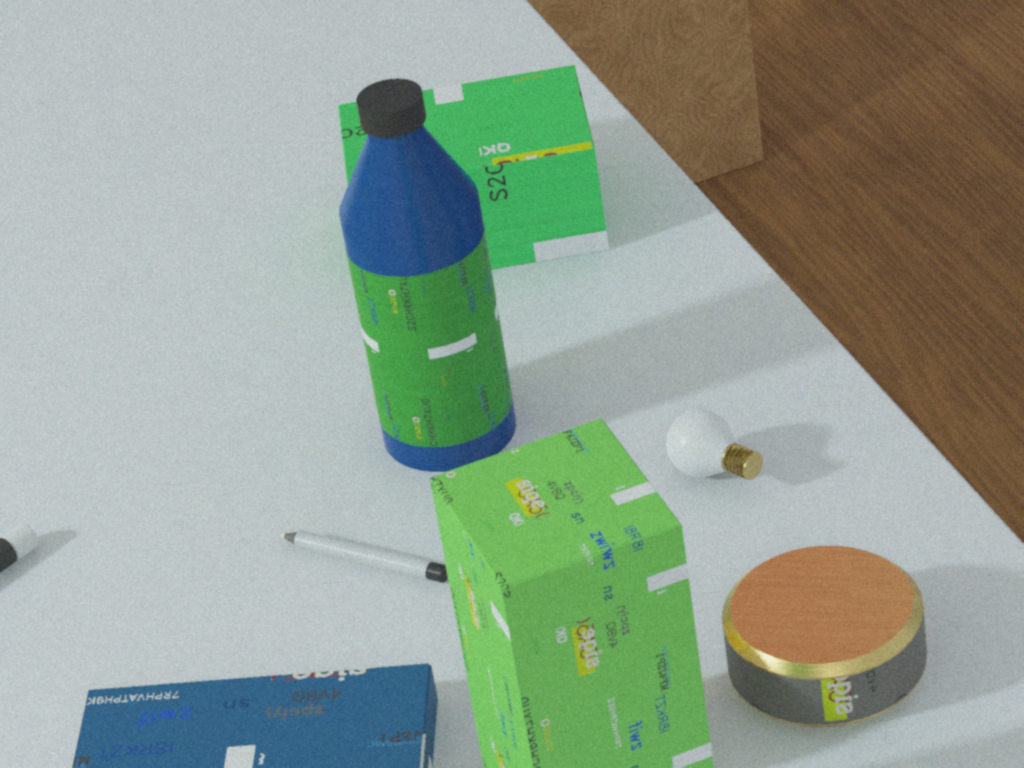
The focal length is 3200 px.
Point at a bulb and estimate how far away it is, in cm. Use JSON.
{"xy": [709, 447], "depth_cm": 146.2}
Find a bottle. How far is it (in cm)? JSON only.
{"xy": [424, 290], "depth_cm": 145.2}
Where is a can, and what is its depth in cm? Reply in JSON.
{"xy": [825, 636], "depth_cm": 132.8}
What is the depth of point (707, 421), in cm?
146.7
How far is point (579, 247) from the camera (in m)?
1.644
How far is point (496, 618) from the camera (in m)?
1.136
